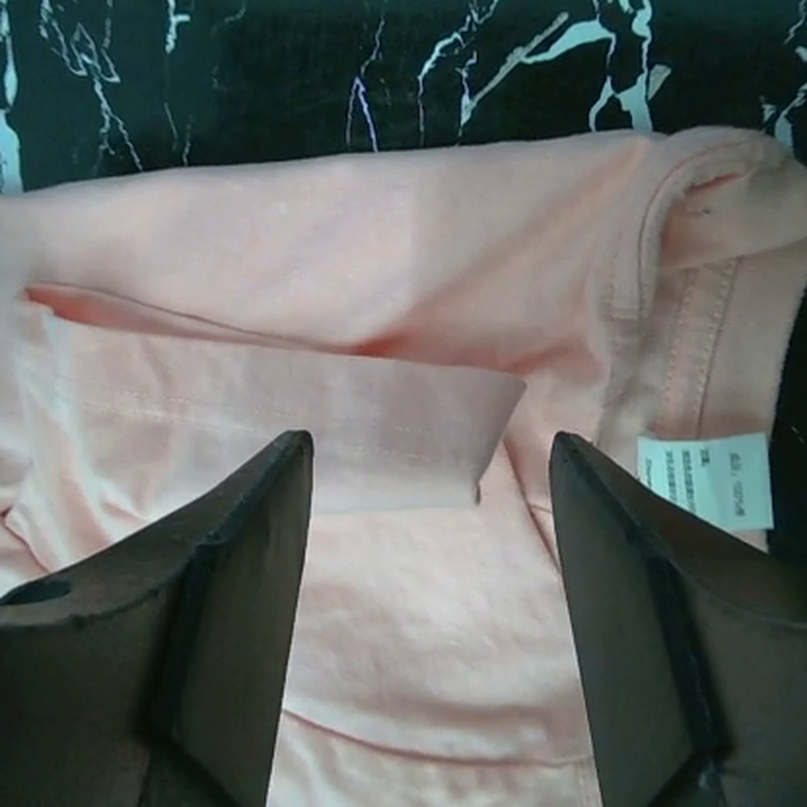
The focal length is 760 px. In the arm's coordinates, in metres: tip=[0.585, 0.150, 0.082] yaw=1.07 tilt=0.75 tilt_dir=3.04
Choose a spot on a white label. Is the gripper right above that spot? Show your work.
White label: pixel (708, 483)
Spot straight below the gripper: (483, 401)
Error right in the picture ~ 0.053 m
Error up in the picture ~ -0.021 m
Picture right, in the arm's axes = (cos(yaw), sin(yaw)) = (cos(1.07), sin(1.07)) = (0.480, 0.877)
Picture up, in the arm's axes = (-sin(yaw), cos(yaw)) = (-0.877, 0.480)
Move = error right * picture right + error up * picture up = 0.053 * (0.480, 0.877) + (-0.021) * (-0.877, 0.480) = (0.044, 0.036) m
Goal = tip + move = (0.585, 0.150) + (0.044, 0.036) = (0.629, 0.186) m
Distance to move = sqrt(0.044**2 + 0.036**2) = 0.057 m
Lined up (within 0.02 m)? 0.057 >= 0.02, so no
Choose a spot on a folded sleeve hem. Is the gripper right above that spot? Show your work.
Folded sleeve hem: pixel (391, 409)
Spot straight below the gripper: (483, 401)
Error right in the picture ~ -0.026 m
Error up in the picture ~ -0.005 m
Picture right, in the arm's axes = (cos(yaw), sin(yaw)) = (cos(1.07), sin(1.07)) = (0.480, 0.877)
Picture up, in the arm's axes = (-sin(yaw), cos(yaw)) = (-0.877, 0.480)
Move = error right * picture right + error up * picture up = -0.026 * (0.480, 0.877) + (-0.005) * (-0.877, 0.480) = (-0.008, -0.025) m
Goal = tip + move = (0.585, 0.150) + (-0.008, -0.025) = (0.577, 0.125) m
Distance to move = sqrt((-0.008)**2 + (-0.025)**2) = 0.026 m
Lined up (within 0.02 m)? 0.026 >= 0.02, so no
